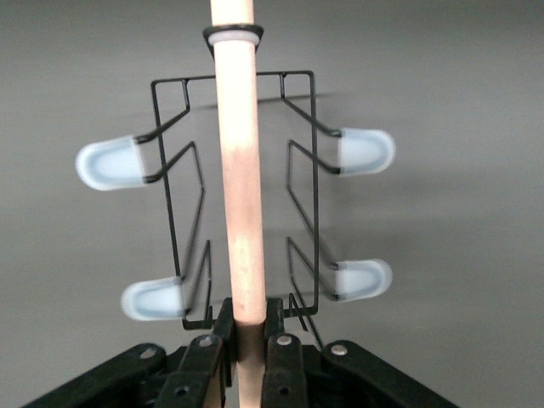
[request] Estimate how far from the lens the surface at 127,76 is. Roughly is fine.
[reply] About 35 centimetres from the camera.
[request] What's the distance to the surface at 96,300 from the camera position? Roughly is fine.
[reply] Roughly 40 centimetres from the viewpoint.
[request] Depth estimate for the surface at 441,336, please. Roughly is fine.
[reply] Approximately 41 centimetres.
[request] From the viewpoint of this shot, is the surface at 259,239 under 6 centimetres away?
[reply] no
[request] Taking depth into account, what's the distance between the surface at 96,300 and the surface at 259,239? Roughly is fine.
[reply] The distance is about 37 centimetres.
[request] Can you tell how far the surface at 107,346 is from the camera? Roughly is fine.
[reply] Roughly 42 centimetres from the viewpoint.
